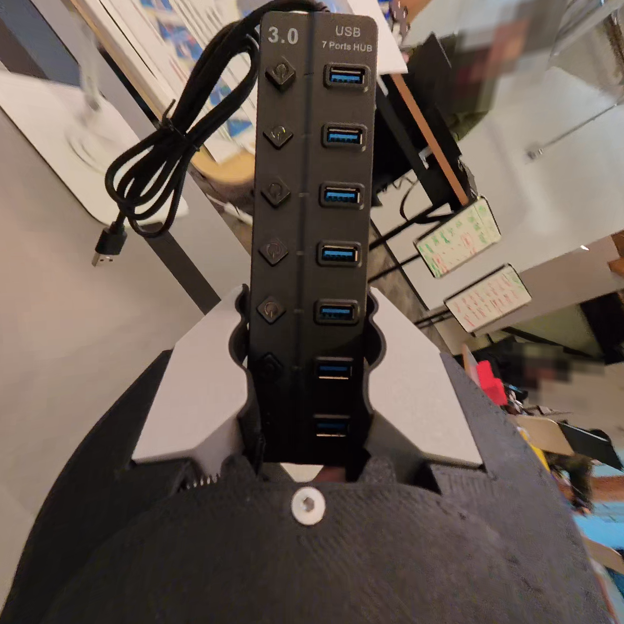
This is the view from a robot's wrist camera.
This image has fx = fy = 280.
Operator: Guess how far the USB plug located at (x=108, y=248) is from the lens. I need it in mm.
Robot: 182
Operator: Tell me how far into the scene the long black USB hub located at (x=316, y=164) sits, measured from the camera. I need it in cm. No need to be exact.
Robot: 10
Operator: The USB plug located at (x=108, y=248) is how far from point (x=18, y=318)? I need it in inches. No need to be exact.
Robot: 7
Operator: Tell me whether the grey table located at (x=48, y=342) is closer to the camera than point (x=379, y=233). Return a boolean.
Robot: True
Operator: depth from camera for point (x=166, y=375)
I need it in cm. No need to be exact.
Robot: 8
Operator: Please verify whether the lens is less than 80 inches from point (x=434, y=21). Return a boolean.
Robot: False
